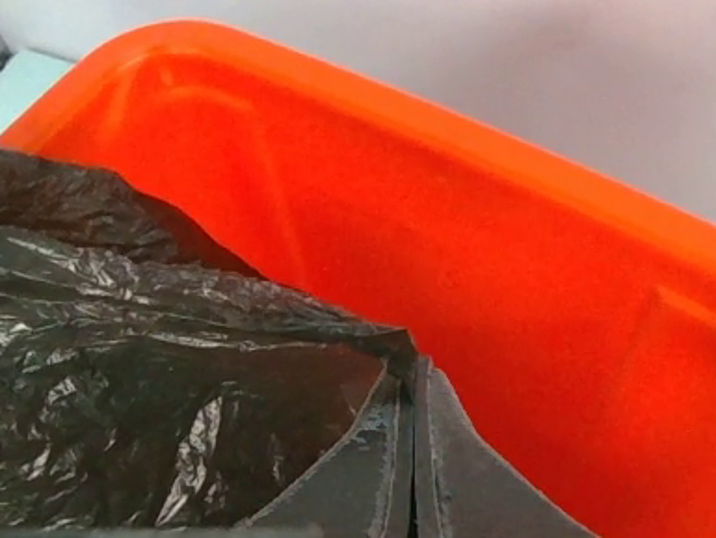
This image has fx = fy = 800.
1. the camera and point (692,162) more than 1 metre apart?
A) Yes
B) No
B
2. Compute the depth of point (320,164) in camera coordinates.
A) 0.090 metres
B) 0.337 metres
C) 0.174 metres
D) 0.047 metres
B
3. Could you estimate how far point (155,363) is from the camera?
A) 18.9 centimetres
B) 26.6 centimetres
A
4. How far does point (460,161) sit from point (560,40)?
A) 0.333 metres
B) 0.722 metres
A
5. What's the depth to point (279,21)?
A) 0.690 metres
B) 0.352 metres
A
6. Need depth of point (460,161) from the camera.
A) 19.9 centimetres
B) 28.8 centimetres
B
